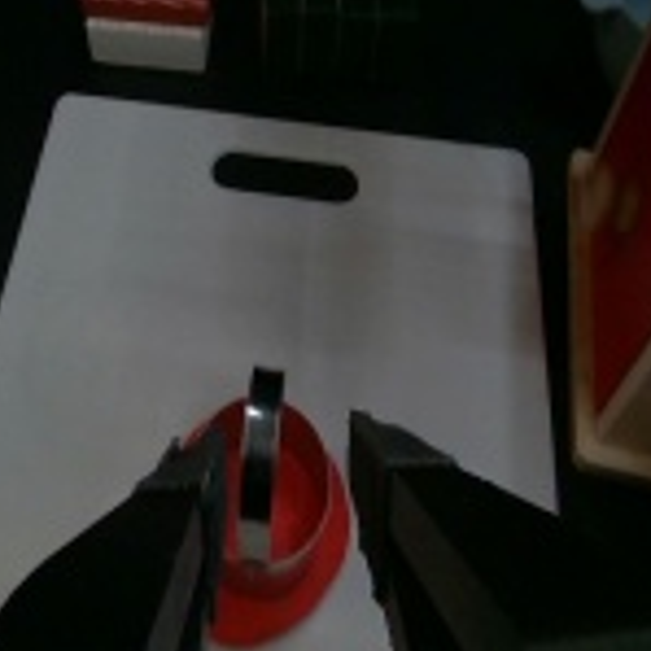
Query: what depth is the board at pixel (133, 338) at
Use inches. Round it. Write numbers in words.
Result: Thirteen inches.
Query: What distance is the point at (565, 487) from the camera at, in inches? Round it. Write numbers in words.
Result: Thirteen inches.
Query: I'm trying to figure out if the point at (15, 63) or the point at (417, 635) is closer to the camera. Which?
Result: The point at (417, 635).
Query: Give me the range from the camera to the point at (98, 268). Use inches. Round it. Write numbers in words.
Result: Fourteen inches.
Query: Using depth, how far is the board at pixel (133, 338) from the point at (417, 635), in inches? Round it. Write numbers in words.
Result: Ten inches.
